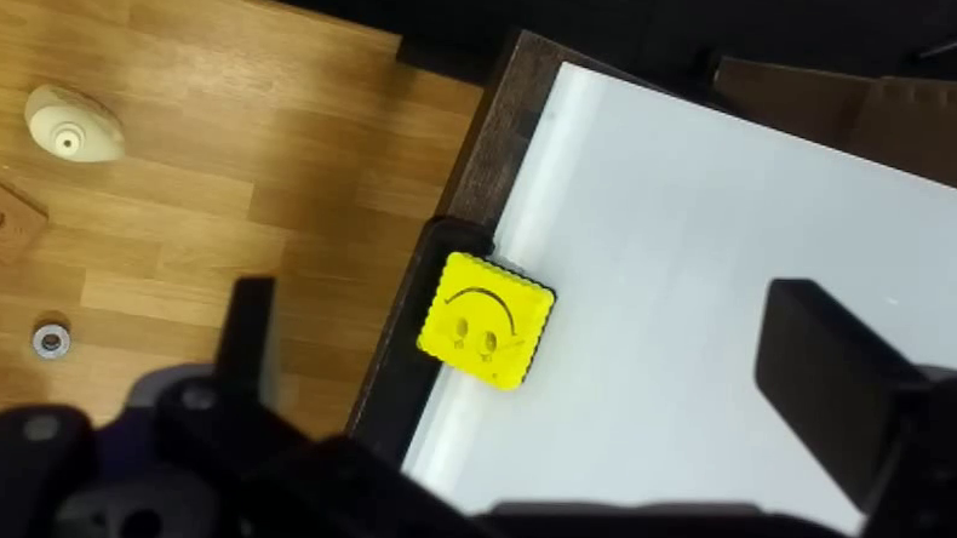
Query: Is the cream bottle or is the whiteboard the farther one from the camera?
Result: The cream bottle.
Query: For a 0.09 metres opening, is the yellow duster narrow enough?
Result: Yes.
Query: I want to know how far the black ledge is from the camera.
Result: 0.455 metres.
